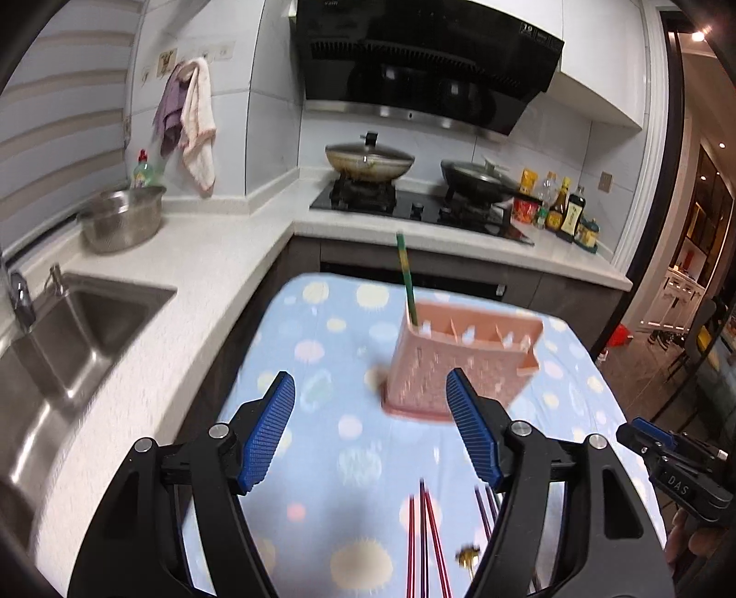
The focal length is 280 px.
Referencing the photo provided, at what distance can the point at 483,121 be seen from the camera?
0.948 metres

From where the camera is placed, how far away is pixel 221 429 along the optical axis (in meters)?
0.072

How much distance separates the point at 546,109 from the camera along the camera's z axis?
940mm

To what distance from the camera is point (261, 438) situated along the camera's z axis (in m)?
0.078

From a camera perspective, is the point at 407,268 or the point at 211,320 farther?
the point at 211,320

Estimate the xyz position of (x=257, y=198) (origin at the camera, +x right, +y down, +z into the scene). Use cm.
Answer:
(-32.3, -29.2, 74.5)

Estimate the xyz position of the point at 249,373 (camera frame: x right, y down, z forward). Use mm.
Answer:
(-166, 104, 360)

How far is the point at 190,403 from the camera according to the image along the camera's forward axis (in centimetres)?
27.7

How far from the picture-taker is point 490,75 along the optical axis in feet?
2.309

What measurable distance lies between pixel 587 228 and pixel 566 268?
0.439 metres

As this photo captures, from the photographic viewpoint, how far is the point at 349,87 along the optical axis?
0.880 metres

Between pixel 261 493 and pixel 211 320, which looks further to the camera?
pixel 211 320

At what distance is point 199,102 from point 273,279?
0.516 m

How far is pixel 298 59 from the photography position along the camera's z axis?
76.5 centimetres

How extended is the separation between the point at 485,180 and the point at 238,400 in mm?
919

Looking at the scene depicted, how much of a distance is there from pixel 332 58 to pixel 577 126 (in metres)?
1.229

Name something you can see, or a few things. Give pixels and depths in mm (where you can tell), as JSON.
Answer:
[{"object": "steel sink", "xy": [77, 321]}, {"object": "white speckled counter", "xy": [198, 257], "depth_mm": 494}, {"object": "blue spotted tablecloth", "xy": [321, 350], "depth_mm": 421}, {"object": "pink perforated plastic utensil caddy", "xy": [461, 363]}]

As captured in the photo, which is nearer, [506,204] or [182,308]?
[182,308]
